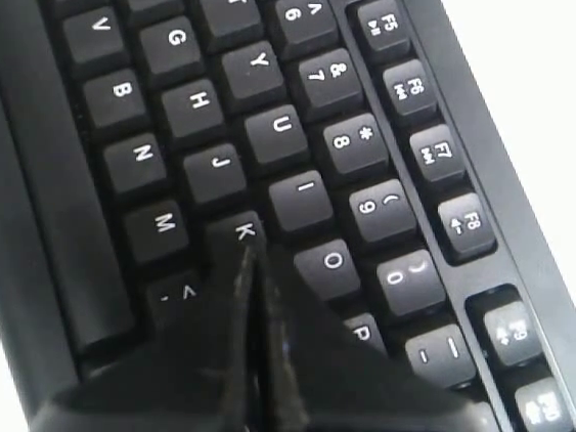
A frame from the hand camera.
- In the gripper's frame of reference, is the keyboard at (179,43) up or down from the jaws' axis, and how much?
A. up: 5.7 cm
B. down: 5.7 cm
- A
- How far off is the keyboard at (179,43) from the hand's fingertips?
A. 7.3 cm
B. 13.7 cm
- A
